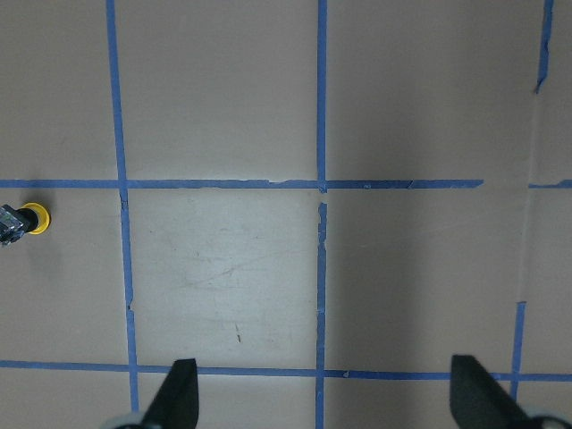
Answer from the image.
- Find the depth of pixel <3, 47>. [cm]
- Roughly 44.5 centimeters from the viewpoint.
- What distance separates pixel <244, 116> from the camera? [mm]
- Maybe 470 millimeters.
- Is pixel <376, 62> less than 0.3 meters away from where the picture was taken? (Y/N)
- N
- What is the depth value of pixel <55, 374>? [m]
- The depth is 0.507 meters.
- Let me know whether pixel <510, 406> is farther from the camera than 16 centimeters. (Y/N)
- N
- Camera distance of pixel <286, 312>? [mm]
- 509 millimeters.
